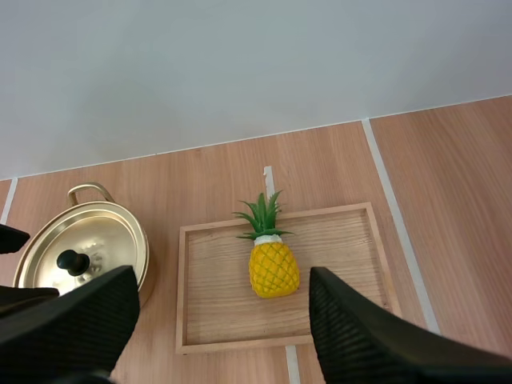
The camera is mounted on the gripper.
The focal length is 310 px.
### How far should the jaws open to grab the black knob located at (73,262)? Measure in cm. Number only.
3.4

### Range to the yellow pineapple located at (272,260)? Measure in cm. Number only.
34.7

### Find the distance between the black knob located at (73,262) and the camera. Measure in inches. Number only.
13.7

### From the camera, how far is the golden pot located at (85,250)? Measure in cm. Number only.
37.9

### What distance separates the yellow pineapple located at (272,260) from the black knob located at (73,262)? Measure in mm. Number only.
225

